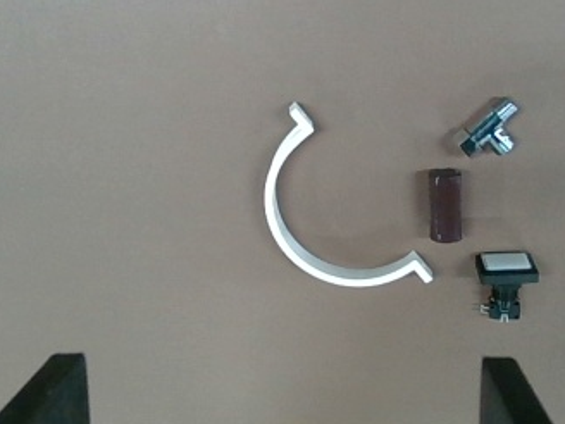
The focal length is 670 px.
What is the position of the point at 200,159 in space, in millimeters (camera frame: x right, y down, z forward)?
(-74, -49, 611)

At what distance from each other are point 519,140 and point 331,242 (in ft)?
0.632

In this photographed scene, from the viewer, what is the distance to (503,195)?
0.592 m

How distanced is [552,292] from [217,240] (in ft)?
1.036

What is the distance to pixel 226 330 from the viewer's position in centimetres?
66.5

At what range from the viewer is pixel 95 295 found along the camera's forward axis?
2.192 ft

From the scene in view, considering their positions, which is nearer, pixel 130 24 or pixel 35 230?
pixel 130 24

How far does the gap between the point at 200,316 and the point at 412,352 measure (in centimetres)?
20.7

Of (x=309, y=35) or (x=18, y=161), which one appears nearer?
(x=309, y=35)

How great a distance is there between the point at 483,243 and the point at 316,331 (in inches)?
7.07

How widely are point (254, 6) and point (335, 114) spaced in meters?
0.117

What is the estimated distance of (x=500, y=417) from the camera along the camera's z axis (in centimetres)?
13.6

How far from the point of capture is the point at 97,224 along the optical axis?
643 millimetres

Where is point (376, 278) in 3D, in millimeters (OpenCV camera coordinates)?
(86, 59, 613)

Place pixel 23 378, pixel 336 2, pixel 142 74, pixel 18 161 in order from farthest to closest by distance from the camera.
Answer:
1. pixel 23 378
2. pixel 18 161
3. pixel 142 74
4. pixel 336 2

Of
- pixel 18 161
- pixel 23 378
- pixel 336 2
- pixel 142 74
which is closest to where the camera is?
pixel 336 2

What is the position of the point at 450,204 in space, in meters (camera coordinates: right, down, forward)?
(0.146, -0.007, 0.576)

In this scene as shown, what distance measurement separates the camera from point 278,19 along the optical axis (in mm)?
562

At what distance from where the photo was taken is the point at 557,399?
654 mm

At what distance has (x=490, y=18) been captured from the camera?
54.2 cm

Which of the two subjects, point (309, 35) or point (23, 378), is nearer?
point (309, 35)

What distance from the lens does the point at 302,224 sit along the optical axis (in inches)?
24.47

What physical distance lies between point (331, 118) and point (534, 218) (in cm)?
20.6
